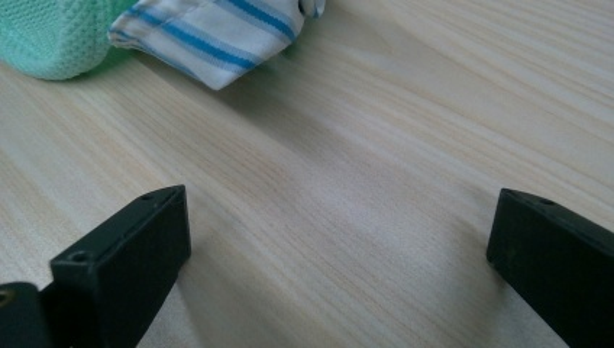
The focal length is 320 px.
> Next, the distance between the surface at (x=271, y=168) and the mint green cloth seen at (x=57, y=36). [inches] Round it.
roughly 4 inches
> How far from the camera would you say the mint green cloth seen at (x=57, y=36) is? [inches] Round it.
roughly 5 inches
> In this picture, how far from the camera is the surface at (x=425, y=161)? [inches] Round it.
roughly 4 inches
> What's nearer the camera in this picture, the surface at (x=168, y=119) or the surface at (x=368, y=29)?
the surface at (x=168, y=119)
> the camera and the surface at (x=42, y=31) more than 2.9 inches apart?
yep
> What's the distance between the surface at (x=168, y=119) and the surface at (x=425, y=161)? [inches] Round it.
roughly 4 inches
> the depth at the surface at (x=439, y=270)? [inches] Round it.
roughly 4 inches
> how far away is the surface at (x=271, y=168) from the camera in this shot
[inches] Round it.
roughly 4 inches
